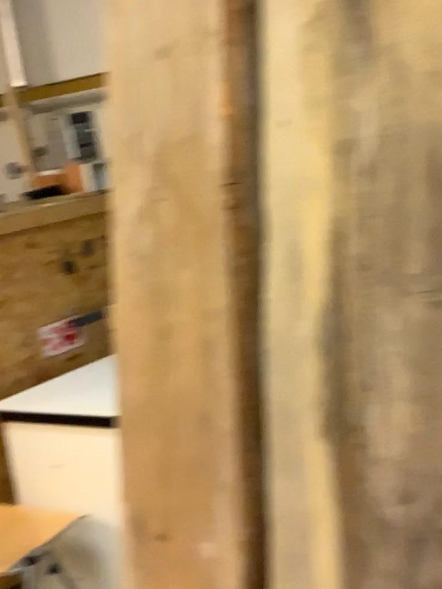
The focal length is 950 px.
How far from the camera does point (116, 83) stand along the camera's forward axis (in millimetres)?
928

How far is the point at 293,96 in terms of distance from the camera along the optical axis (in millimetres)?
704

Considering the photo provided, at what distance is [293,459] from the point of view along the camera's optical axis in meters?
0.74

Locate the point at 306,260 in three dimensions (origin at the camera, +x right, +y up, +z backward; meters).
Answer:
(0.07, 0.03, -0.72)

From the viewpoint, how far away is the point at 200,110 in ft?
2.73

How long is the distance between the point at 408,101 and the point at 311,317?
0.18 meters

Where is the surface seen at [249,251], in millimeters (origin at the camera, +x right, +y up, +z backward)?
(25, 38, -833)

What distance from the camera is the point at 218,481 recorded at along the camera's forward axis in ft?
2.80

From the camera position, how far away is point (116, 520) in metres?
1.03

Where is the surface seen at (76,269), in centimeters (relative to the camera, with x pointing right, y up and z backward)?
(-59, 11, -394)

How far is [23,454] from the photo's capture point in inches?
128

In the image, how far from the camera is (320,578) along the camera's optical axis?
2.42ft

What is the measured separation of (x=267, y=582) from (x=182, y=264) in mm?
282

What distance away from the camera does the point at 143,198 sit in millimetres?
900
